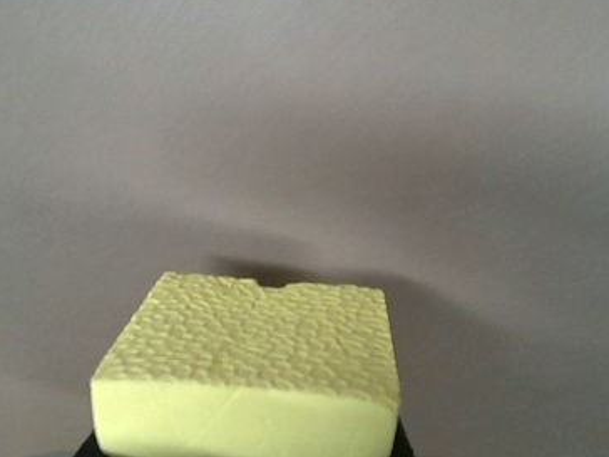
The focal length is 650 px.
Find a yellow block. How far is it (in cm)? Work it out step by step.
Location: (245, 399)
Endpoints: (96, 432), (394, 432)
Size in pixels = 394 − 96 = 298 px
True size ≈ 5.8 cm
Depth = focal length × true size ÷ size in pixels = 650 × 5.8 ÷ 298 = 12.7 cm
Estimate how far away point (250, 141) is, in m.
0.20
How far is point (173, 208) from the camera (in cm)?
20.8
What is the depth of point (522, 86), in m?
0.19
